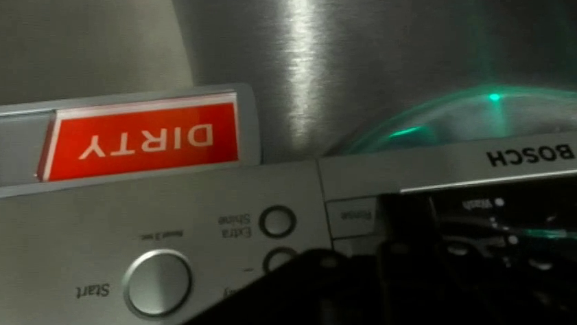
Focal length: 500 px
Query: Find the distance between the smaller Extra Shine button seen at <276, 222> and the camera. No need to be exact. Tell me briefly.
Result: 7 inches from the camera.
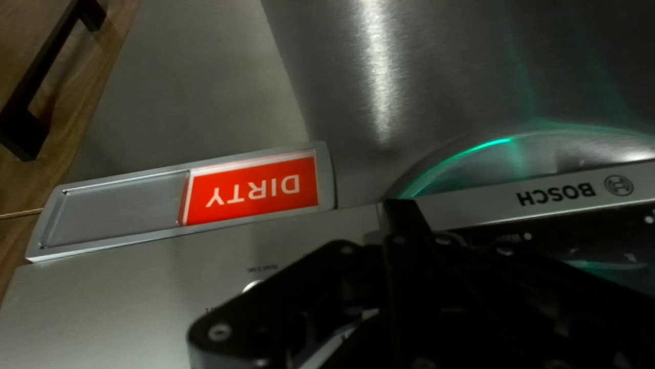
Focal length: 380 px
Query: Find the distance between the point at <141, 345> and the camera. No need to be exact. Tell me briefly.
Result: 7 inches from the camera.
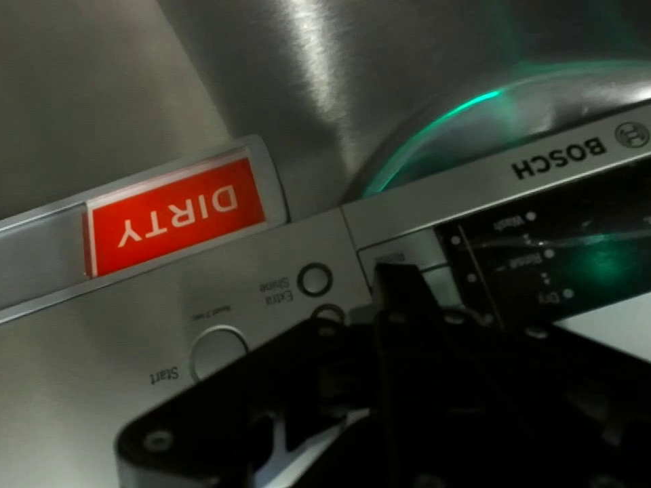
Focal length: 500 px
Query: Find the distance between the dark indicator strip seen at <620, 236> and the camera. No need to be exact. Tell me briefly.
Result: 7 inches from the camera.
